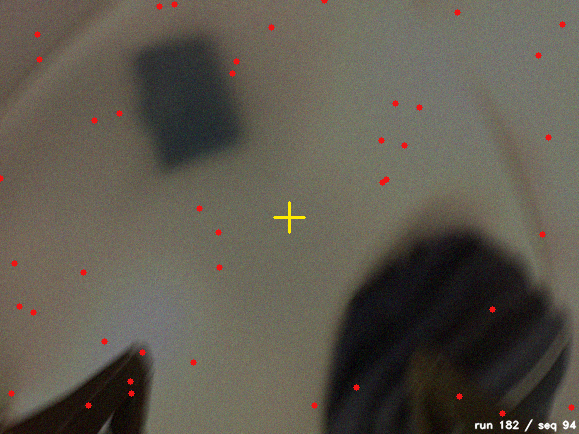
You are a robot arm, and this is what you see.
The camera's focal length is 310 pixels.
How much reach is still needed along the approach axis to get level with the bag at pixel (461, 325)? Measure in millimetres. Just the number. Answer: 113
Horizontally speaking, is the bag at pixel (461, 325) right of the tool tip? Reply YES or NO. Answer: YES
